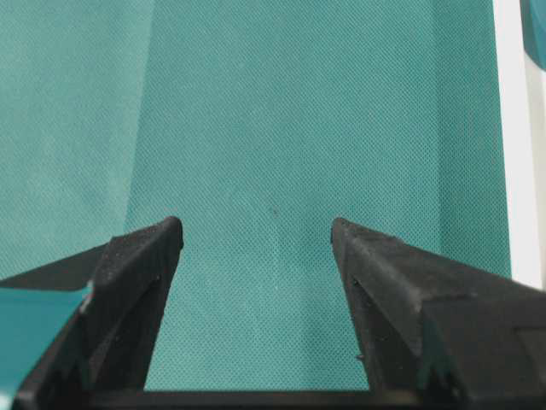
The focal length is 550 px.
Camera distance of point (521, 112), in inches?
I'd estimate 10.2 inches.
What's the depth to point (351, 84), in inches?
That's 10.2 inches.
quick q: point (328, 289) under 4 inches from the cam? True or false?
False.
How far do you reckon point (371, 13) is from point (351, 84), in inches?
The distance is about 1.5 inches.
